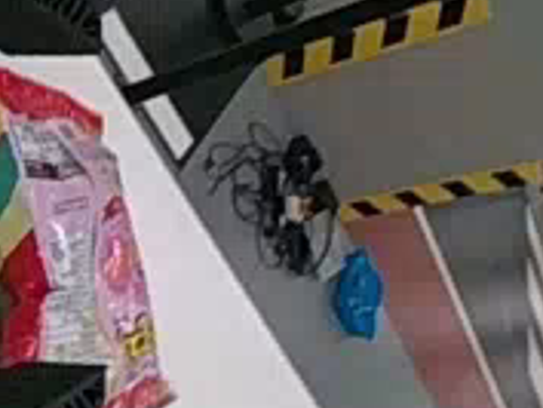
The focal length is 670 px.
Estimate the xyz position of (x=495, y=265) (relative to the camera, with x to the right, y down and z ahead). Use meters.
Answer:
(1.729, 0.474, 4.986)

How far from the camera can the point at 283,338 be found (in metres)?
2.085

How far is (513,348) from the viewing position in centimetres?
491.1

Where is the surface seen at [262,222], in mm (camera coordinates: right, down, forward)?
(-22, 58, 2088)

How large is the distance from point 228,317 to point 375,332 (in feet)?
6.535

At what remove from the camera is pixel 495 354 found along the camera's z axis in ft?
14.547

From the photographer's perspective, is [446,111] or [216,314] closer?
[216,314]

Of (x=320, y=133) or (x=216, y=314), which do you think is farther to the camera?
(x=320, y=133)

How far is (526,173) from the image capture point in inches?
87.37

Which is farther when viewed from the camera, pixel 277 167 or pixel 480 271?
pixel 480 271

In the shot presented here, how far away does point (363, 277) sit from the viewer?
2517mm

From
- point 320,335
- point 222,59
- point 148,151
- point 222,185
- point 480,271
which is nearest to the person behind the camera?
point 148,151

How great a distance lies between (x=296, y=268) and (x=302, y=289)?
4.07 inches

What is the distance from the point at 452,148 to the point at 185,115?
945 mm

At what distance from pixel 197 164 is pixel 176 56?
0.312 m

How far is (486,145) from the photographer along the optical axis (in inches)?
87.17

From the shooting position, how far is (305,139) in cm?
239.5

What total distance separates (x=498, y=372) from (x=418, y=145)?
2684mm

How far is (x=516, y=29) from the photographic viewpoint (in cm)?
198.7

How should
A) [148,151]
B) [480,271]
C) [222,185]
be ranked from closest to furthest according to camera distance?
[148,151], [222,185], [480,271]

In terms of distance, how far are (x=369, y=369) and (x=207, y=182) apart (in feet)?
3.818

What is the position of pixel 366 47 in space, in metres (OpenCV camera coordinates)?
(0.312, -0.507, 2.143)

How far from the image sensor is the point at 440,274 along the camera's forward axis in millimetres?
3653
